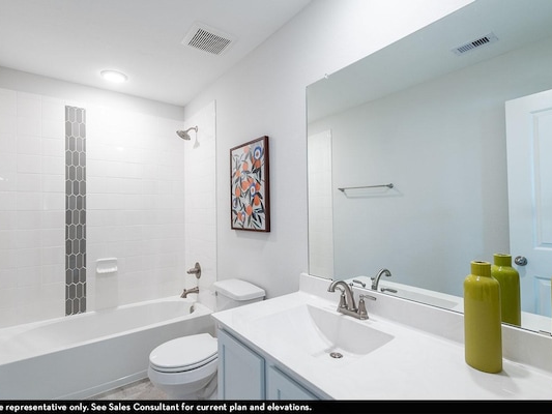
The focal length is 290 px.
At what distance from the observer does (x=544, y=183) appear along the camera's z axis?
2.80 ft

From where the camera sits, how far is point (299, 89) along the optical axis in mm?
1690

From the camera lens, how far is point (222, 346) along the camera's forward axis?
128 centimetres

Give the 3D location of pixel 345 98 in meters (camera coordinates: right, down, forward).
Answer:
(0.36, -0.55, 1.47)

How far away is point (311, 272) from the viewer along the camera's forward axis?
162cm

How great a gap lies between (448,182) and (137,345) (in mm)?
2429

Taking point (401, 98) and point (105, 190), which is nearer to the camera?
point (401, 98)

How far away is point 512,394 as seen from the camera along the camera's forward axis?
709mm

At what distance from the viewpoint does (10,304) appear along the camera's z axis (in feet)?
7.79

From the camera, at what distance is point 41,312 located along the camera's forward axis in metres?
2.50

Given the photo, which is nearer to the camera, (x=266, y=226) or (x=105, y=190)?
(x=266, y=226)

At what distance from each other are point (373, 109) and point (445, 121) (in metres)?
0.35

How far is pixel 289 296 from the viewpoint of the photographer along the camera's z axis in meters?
1.58

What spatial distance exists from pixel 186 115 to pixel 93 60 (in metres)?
1.02

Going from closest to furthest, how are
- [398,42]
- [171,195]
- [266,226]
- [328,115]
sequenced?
[398,42]
[328,115]
[266,226]
[171,195]

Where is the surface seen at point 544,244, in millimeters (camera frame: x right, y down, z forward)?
(818, 115, 860)

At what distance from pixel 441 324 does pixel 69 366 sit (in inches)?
93.7

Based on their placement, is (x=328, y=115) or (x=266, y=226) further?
(x=266, y=226)

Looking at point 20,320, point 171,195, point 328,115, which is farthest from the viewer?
point 171,195

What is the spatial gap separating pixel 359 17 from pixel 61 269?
9.70 feet

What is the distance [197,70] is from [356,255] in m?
1.98

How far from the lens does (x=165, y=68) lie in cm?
239

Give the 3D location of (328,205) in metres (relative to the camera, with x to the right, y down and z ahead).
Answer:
(0.29, -0.01, 1.56)
